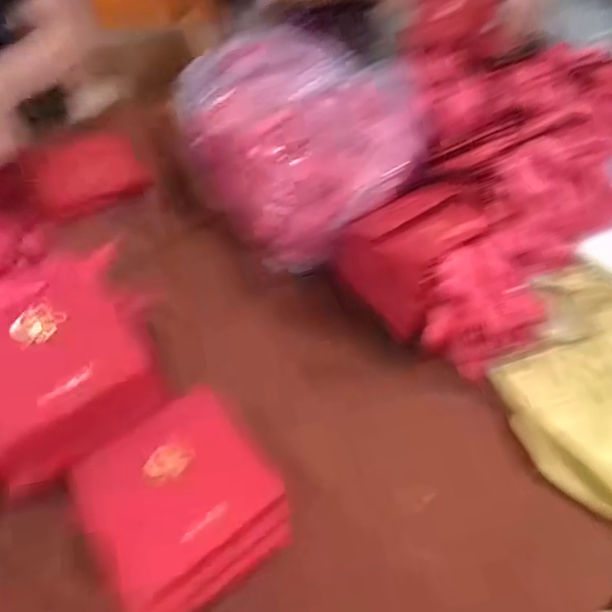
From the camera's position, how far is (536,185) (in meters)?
0.681

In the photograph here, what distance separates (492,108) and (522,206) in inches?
8.29

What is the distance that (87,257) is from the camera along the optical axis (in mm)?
499

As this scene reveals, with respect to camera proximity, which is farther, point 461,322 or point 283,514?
point 461,322

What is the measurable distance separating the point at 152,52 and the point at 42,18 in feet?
1.399

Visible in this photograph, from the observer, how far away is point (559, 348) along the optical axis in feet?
1.917

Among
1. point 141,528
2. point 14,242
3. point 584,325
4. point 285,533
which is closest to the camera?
point 141,528

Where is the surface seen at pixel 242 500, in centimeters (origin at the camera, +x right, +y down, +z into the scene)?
(-5.8, 17.8, 44.0)

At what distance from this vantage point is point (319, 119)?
61.5 cm

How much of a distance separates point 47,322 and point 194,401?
0.499 feet

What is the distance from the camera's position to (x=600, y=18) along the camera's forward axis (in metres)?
1.147

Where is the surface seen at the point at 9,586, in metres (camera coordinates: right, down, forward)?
(-0.244, 0.231, 0.396)

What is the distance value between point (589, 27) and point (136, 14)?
43.69 inches

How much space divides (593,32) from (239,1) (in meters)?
1.002

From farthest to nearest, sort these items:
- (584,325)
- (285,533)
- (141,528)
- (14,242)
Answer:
1. (584,325)
2. (14,242)
3. (285,533)
4. (141,528)

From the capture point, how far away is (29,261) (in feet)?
1.729

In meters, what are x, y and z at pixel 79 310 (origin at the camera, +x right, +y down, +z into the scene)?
(-0.224, 0.004, 0.475)

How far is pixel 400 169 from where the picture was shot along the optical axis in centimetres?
62.5

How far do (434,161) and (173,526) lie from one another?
0.524 m

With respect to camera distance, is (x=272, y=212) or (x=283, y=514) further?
(x=272, y=212)

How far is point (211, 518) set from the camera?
16.65 inches

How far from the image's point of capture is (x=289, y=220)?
0.637 m

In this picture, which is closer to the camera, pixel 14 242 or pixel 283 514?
pixel 283 514
